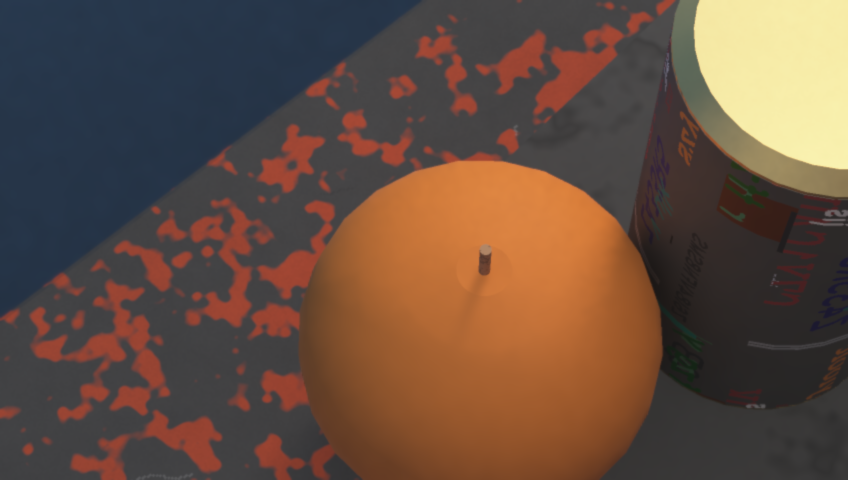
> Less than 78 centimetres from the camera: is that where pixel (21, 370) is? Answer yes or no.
yes
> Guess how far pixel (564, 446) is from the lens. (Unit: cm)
42.3
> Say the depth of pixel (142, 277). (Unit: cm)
50.5
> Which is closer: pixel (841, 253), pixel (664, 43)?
pixel (841, 253)
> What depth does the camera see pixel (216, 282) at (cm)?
50.5
